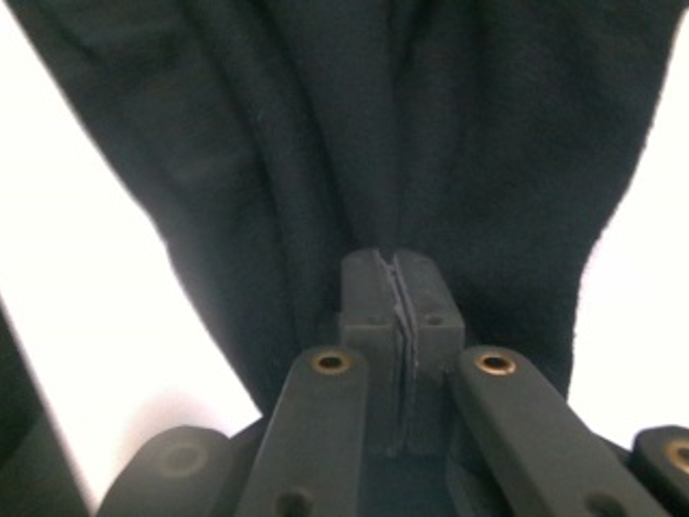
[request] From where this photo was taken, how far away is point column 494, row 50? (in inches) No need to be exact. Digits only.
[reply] 5
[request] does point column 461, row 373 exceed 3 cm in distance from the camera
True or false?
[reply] true
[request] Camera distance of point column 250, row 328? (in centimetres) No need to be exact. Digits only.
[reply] 13
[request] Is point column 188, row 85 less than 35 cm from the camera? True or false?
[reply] true
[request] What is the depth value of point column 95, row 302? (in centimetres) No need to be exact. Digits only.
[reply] 13
